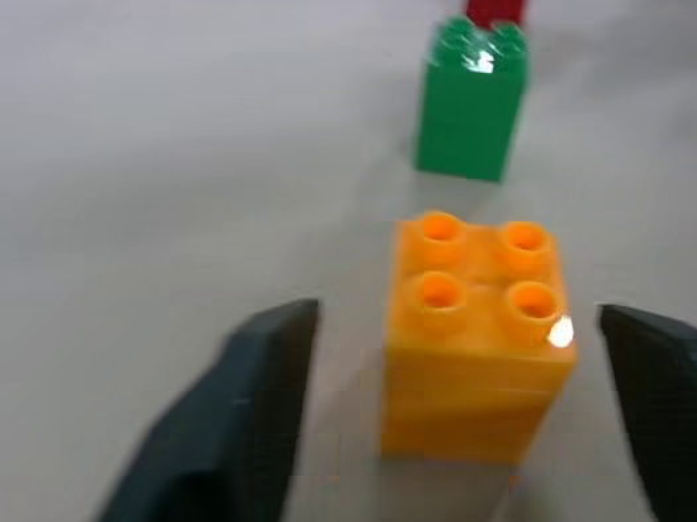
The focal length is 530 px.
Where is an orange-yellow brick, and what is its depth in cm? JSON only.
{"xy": [479, 354], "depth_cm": 8.9}
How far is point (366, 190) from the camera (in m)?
0.176
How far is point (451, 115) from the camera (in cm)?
17.1
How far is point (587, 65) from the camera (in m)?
0.244
